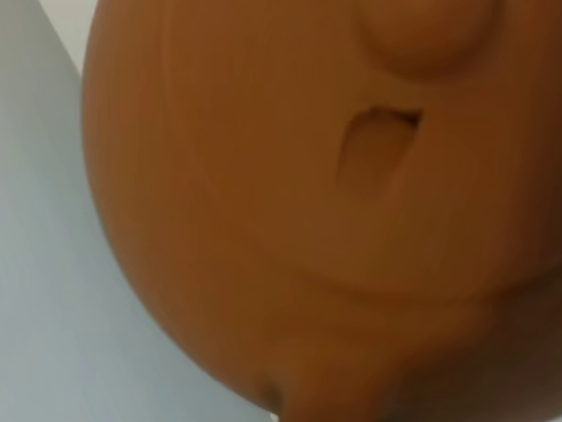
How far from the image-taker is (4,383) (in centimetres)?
37.5

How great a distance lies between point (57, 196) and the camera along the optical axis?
36.7 centimetres

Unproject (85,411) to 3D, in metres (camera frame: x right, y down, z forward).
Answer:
(-0.074, 0.076, 0.375)

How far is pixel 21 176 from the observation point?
14.51 inches

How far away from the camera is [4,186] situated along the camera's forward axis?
0.37 metres

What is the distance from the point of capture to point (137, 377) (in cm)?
36.9

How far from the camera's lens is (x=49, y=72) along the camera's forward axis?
0.36 metres

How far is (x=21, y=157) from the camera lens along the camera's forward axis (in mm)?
368

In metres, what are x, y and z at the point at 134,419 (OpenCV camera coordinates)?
(-0.055, 0.079, 0.373)

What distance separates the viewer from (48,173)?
1.202 feet

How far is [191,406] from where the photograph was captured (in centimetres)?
37.0

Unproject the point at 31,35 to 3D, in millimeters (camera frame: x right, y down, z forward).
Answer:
(-90, -63, 360)
